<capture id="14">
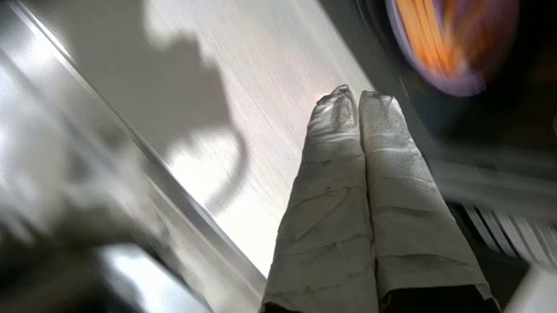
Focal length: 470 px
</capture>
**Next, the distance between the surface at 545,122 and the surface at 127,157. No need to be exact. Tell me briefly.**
Close to 38 centimeters.

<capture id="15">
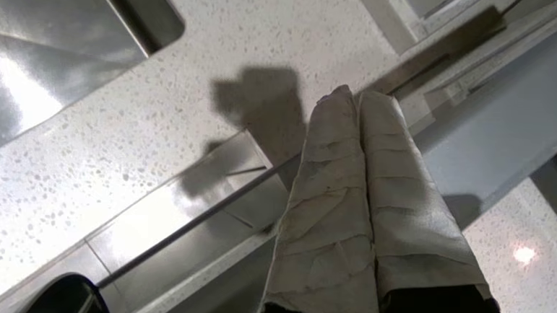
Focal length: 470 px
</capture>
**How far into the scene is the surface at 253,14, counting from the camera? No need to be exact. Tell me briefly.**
44 centimeters.

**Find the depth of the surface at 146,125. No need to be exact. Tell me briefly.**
Roughly 42 centimeters from the viewpoint.

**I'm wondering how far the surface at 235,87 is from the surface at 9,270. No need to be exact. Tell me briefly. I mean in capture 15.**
Best guess: 24 centimeters.

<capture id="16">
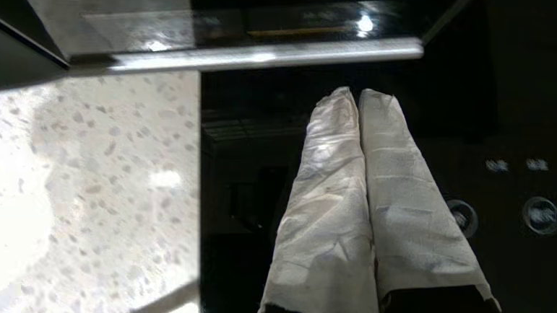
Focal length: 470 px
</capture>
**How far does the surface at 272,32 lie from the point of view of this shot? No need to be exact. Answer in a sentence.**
It's about 14 centimeters away.

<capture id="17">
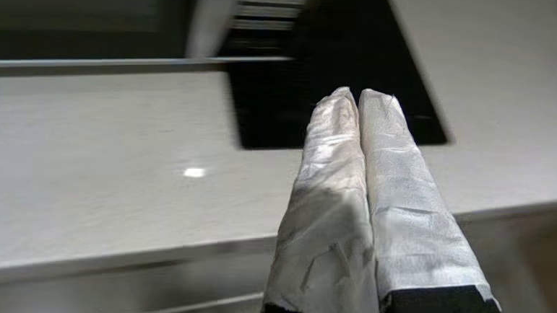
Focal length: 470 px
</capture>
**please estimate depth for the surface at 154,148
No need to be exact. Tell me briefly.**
Depth: 48 centimeters.

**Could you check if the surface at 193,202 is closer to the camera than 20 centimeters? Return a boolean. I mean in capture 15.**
False

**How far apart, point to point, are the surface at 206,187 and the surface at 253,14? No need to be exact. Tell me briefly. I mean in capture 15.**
Estimated: 17 centimeters.

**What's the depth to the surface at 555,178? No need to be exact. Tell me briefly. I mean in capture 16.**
Roughly 17 centimeters from the viewpoint.

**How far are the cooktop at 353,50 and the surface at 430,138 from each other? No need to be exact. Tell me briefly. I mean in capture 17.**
Straight line: 16 centimeters.

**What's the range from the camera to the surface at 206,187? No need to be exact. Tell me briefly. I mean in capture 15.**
Close to 42 centimeters.

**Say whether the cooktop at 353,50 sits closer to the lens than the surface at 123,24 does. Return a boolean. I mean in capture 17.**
False

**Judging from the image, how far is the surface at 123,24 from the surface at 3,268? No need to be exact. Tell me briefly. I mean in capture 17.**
23 centimeters or so.

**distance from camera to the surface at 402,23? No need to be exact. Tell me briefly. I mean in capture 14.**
Estimated at 42 centimeters.

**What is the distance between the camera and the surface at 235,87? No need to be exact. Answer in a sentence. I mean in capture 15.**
The camera is 43 centimeters from the surface at 235,87.

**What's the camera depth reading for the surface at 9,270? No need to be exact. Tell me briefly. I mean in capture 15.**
About 39 centimeters.

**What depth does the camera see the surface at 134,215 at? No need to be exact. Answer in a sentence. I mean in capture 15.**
Its depth is about 41 centimeters.

